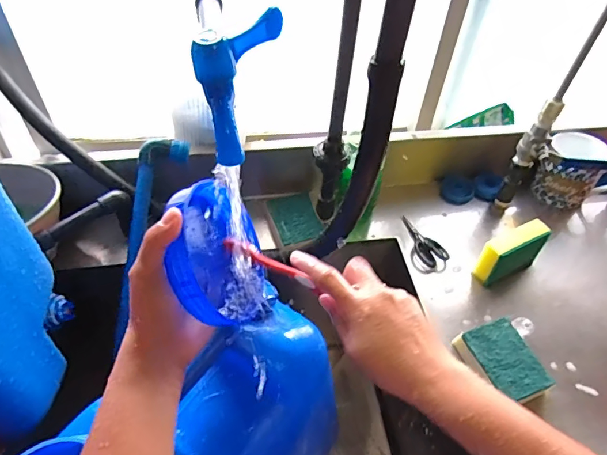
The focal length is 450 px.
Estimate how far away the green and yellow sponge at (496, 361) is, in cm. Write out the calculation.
Edges: (475, 327), (529, 401)
True span ≈ 11.5 cm
Span in the image = √((529 − 475)² + (401 − 327)²) = 92 px
Distance from the camera = focal length × true span / span in the image = 450 × 11.5 / 92 = 56.2 cm
